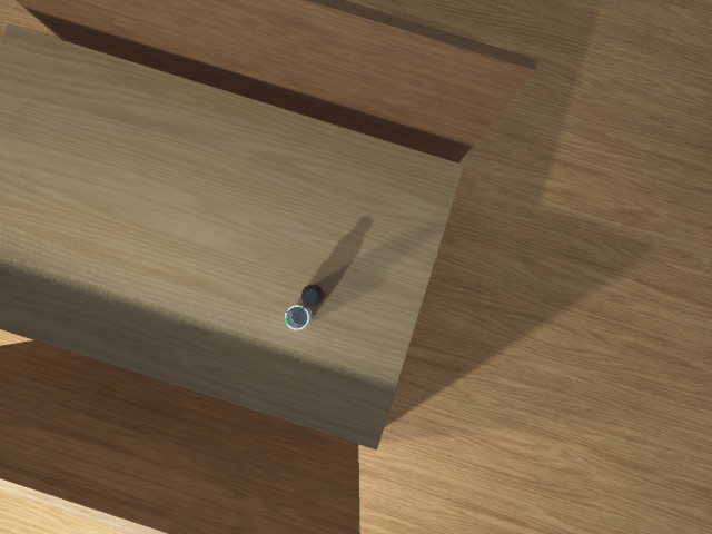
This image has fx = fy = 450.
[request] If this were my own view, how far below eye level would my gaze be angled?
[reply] 87 degrees
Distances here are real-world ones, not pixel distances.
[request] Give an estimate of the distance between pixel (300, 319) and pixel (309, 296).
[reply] 15cm
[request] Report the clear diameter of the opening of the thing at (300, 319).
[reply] 5cm
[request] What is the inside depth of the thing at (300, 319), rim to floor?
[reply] 9cm
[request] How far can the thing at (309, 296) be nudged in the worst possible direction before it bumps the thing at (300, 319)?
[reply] 1cm
